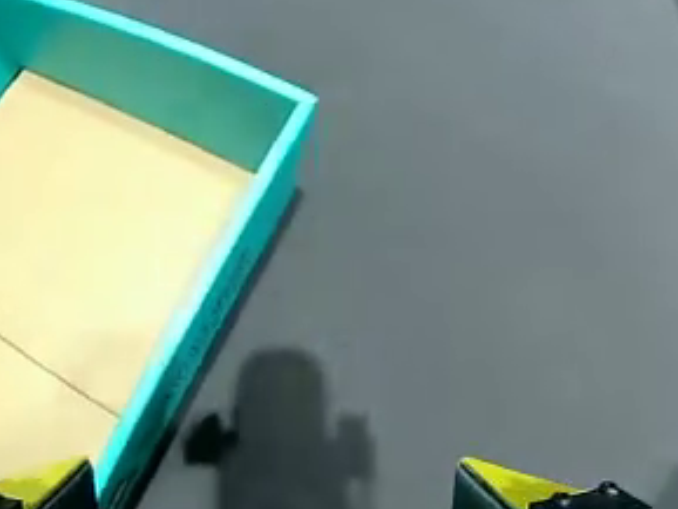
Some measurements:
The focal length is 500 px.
whats closer to the camera the spot at pixel x=184, y=17 or the spot at pixel x=231, y=362
Answer in a sentence. Of the spot at pixel x=231, y=362 and the spot at pixel x=184, y=17, the one nearer the lens is the spot at pixel x=231, y=362.
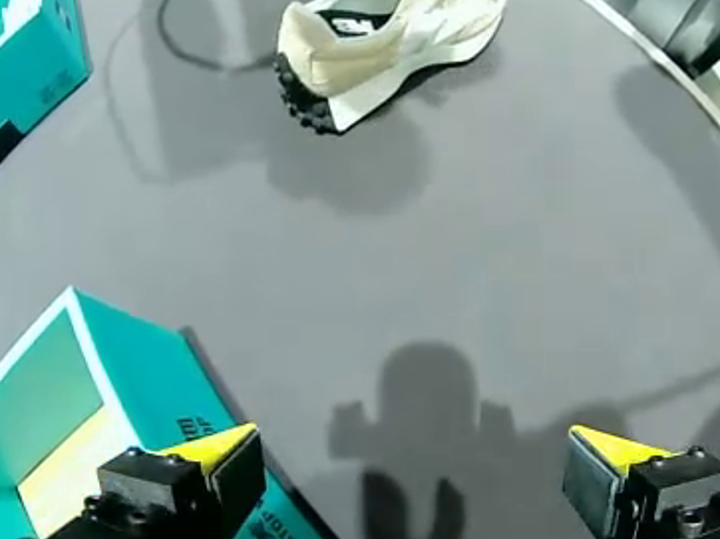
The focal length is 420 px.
whats closer to the camera the spot at pixel x=689, y=0 or the spot at pixel x=685, y=162
Answer in a sentence. Of the spot at pixel x=685, y=162 and the spot at pixel x=689, y=0, the one nearer the lens is the spot at pixel x=685, y=162.
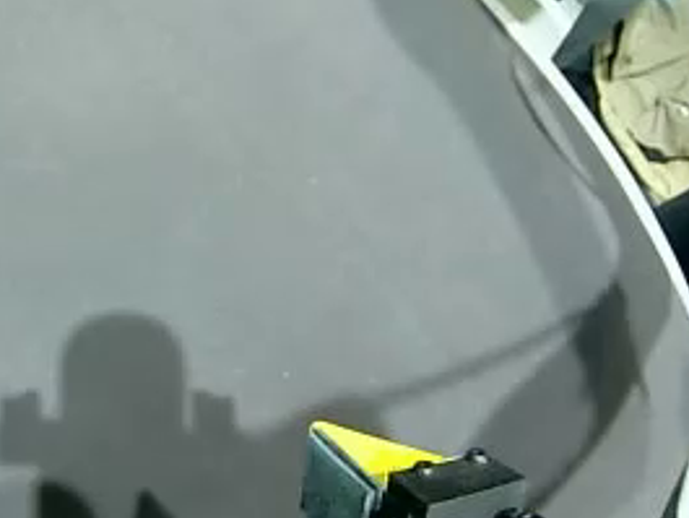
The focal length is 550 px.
whats closer to the camera the spot at pixel x=133, y=365 or the spot at pixel x=583, y=456
Answer in a sentence. Of the spot at pixel x=583, y=456 and the spot at pixel x=133, y=365, the one nearer the lens is the spot at pixel x=133, y=365.
